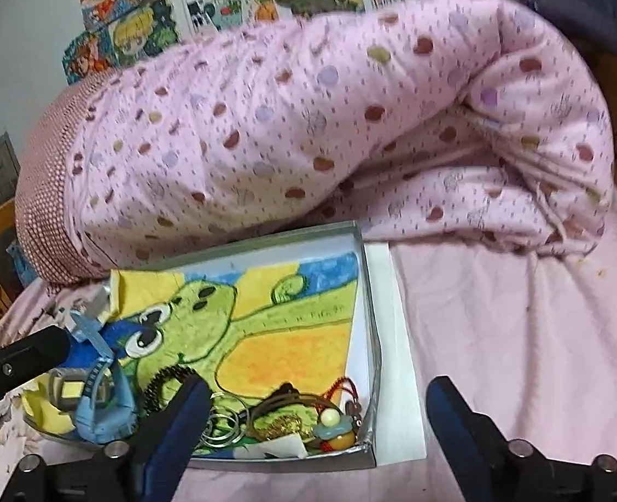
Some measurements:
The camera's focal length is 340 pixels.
Query: Can you tell if the spot at (250, 190) is closer to the camera than the spot at (238, 28)?
Result: yes
Query: The spot at (207, 223) is how far from the camera? Measure in m. Reply in plain English.
Result: Its depth is about 0.375 m.
Query: hey which is further back, the spot at (88, 290) or the spot at (528, 388)
Reply in plain English.
Result: The more distant is the spot at (88, 290).
Query: Estimate how far from the lens the spot at (549, 425) is. Measure in m. Reply in plain English.
Result: 0.138 m or so.
Query: Give the depth of the spot at (373, 285) relative to the camera. Measure in m. Reply in plain English.
Result: About 0.317 m.
